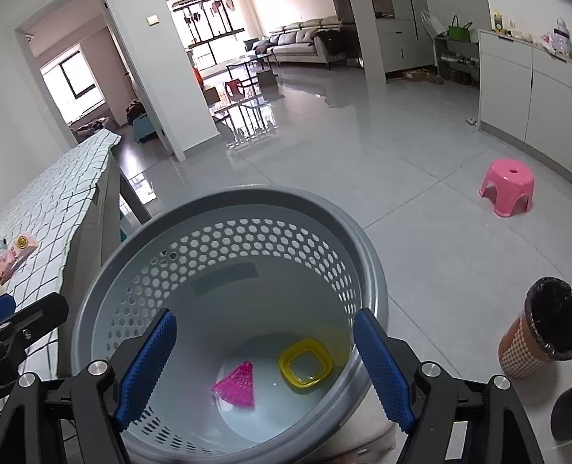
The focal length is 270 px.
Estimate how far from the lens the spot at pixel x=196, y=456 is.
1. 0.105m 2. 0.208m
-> 1. 0.105m
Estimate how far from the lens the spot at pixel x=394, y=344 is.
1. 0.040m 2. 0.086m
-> 2. 0.086m
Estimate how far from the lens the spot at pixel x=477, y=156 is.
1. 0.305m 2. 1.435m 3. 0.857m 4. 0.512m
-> 2. 1.435m
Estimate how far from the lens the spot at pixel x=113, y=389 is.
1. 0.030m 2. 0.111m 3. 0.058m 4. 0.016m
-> 3. 0.058m
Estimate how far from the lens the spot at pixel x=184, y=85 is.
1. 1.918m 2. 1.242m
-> 1. 1.918m
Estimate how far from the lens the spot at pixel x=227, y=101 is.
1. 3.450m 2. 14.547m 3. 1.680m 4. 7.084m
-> 1. 3.450m
